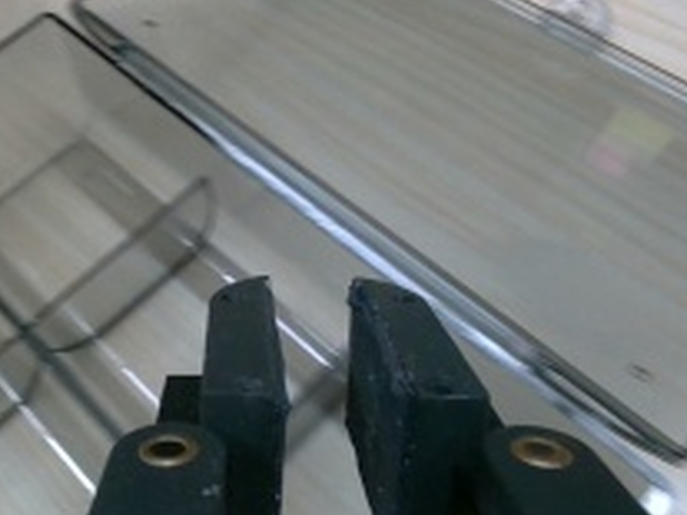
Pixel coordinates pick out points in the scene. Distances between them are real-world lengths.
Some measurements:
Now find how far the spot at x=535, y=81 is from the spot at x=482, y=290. 76 millimetres.
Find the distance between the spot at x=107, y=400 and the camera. 177 millimetres.
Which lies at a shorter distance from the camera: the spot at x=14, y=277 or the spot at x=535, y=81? The spot at x=14, y=277.
